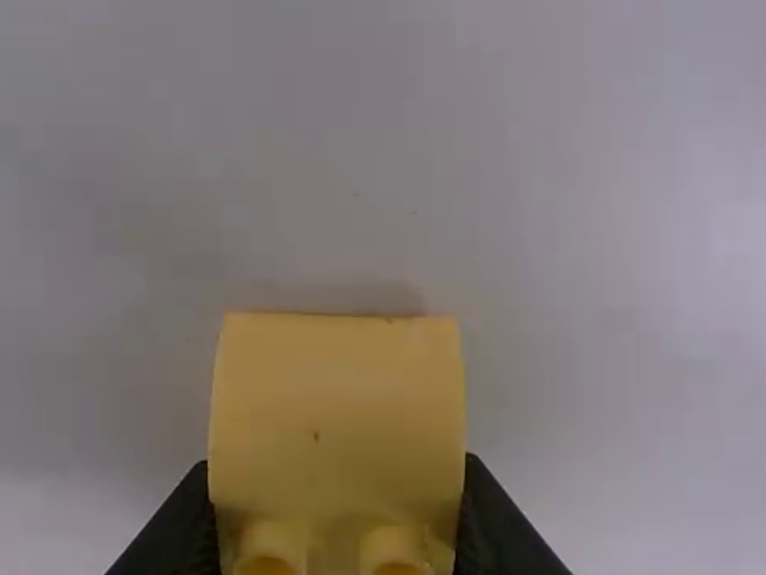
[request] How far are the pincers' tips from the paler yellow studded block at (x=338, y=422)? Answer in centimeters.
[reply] 2.2
